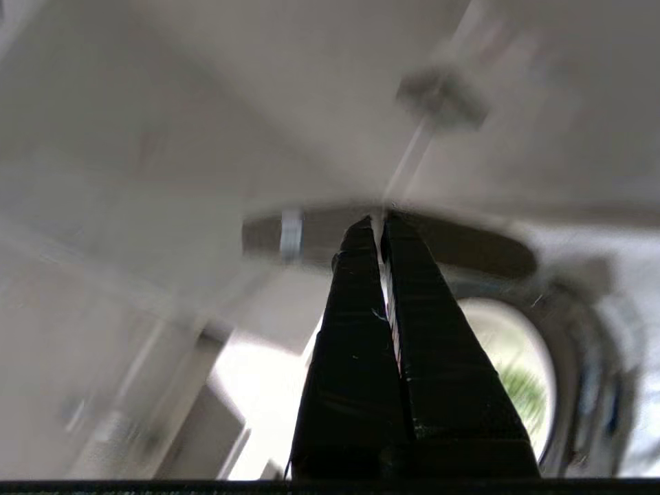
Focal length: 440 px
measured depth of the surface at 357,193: 100.8 cm
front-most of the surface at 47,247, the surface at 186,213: the surface at 47,247
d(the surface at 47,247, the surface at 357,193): 60.1 cm
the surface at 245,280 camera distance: 91.8 cm
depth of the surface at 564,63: 40.8 cm
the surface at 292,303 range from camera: 97.6 cm
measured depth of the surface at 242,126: 89.7 cm
